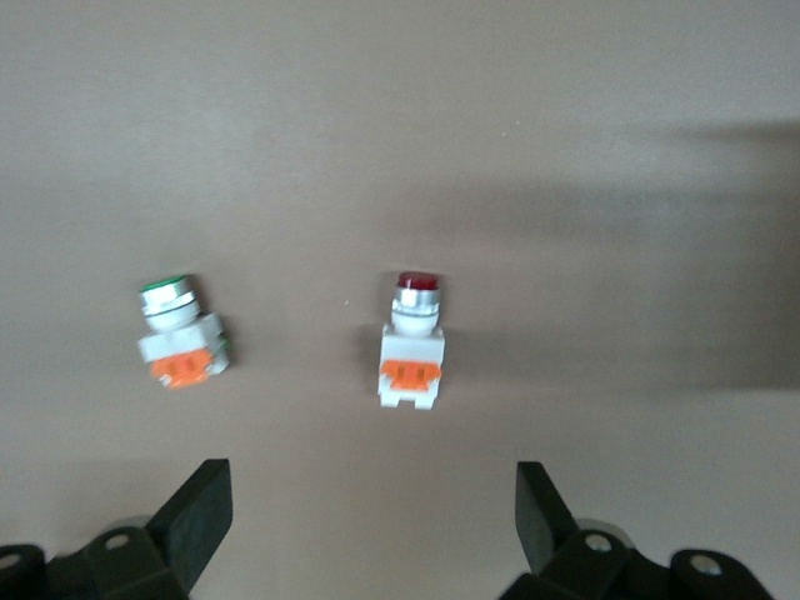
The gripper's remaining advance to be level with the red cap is 129 millimeters.
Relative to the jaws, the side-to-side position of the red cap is 15 millimeters to the right.
